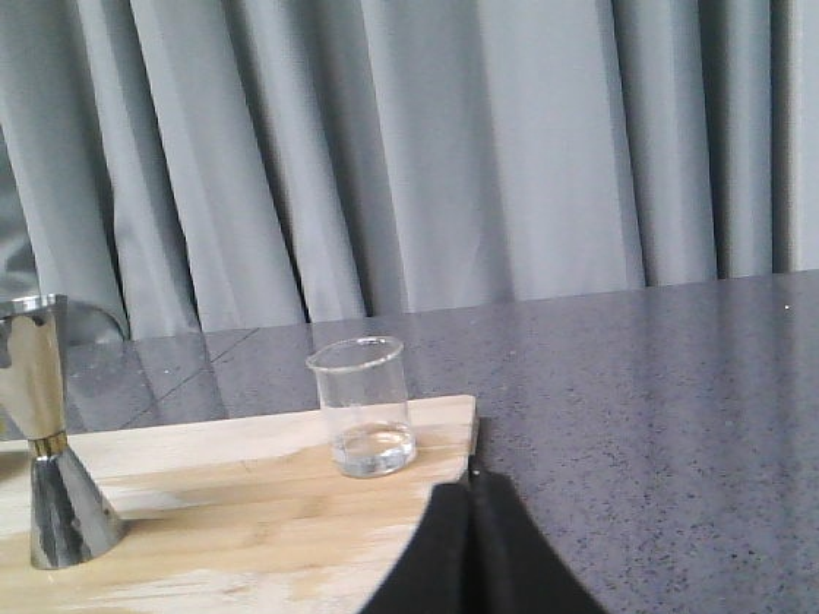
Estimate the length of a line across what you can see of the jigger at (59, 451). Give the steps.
Physical size ≈ 11.9 cm
Opposite edges: (29, 297), (81, 562)
Size in pixels = √((81 − 29)² + (562 − 297)²) = 270 px
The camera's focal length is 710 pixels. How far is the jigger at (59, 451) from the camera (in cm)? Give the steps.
Distance from the camera = focal length × physical size ÷ size in pixels = 710 × 11.9 ÷ 270 = 31.3 cm
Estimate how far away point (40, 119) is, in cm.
73.6
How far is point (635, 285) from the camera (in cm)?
73.4
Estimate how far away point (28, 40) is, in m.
0.720
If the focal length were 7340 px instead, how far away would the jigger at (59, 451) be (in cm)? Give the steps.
Distance from the camera = focal length × physical size ÷ size in pixels = 7340 × 11.9 ÷ 270 = 323.5 cm
